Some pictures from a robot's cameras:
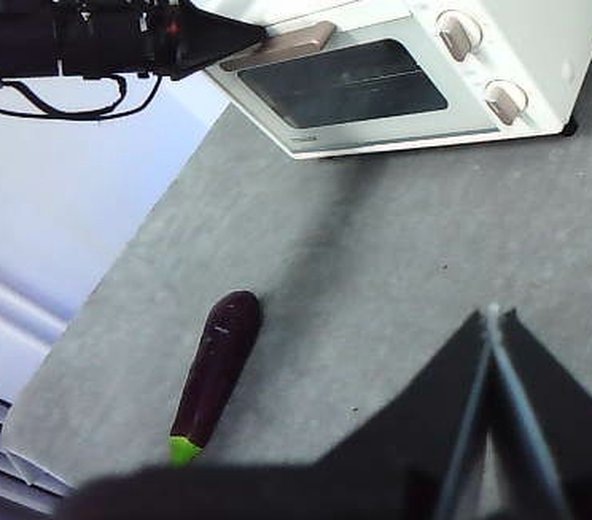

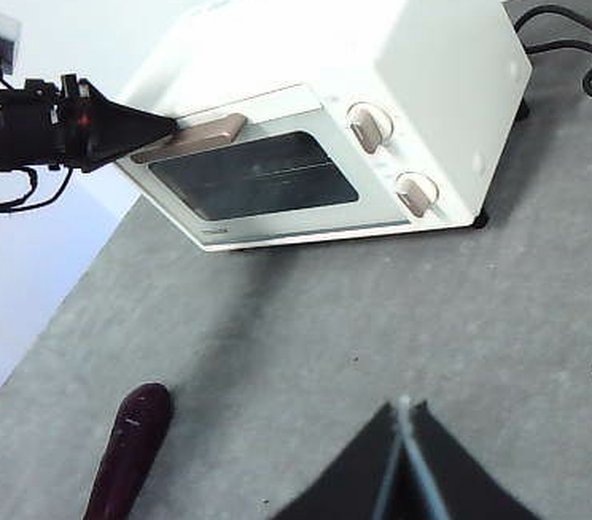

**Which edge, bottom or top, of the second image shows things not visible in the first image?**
Top.

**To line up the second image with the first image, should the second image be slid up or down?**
Up.

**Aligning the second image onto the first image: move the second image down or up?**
Up.

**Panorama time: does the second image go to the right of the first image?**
Yes.

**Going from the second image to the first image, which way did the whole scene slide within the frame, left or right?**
Right.

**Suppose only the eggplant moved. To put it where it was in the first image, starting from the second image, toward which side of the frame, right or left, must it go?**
Right.

